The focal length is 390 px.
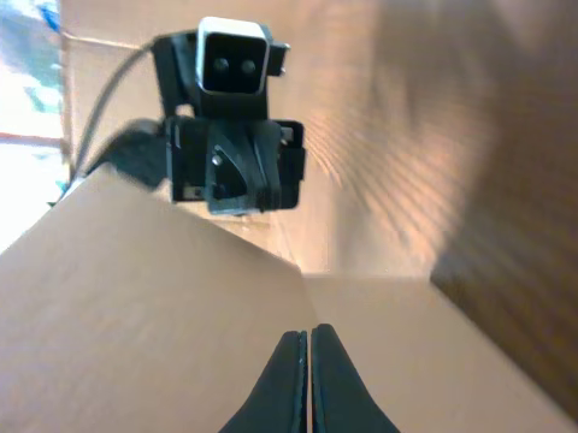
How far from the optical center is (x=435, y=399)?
0.175 metres

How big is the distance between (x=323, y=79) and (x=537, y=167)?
1.415ft

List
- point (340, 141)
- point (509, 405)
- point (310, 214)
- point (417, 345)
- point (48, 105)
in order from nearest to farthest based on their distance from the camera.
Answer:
point (509, 405) < point (417, 345) < point (340, 141) < point (310, 214) < point (48, 105)

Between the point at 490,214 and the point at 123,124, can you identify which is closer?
the point at 490,214

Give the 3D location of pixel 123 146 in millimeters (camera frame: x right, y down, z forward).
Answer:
(-137, -59, 330)

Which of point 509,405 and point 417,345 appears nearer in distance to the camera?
point 509,405

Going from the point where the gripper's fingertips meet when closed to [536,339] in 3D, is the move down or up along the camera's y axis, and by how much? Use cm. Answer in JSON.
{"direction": "down", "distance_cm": 2.5}

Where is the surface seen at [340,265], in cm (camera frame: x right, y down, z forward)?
(6.2, 5.8, 46.6)

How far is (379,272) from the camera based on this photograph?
359 mm

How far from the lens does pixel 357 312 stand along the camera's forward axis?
230mm

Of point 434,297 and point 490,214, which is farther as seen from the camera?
point 434,297

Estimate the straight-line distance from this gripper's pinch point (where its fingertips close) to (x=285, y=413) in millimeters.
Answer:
38

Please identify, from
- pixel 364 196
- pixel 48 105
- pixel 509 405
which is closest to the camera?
pixel 509 405

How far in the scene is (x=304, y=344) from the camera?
8.3 cm

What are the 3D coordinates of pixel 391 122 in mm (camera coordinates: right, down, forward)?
(93, -85, 345)

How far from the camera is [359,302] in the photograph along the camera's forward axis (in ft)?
0.790

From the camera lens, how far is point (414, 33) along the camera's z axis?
309 millimetres

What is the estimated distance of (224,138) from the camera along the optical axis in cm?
24.9

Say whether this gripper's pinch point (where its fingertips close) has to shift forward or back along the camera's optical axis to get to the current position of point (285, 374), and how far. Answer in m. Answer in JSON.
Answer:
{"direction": "back", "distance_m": 0.026}

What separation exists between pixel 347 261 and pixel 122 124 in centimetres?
67.1

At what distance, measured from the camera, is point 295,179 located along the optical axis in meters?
0.301

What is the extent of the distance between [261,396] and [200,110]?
23.4cm

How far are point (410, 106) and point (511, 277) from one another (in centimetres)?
16.8

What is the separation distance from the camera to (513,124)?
202 mm

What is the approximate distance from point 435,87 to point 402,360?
0.192 meters

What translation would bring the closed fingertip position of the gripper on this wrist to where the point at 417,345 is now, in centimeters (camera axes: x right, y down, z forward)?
(6.6, 3.6, 11.4)

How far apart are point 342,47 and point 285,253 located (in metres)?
0.427
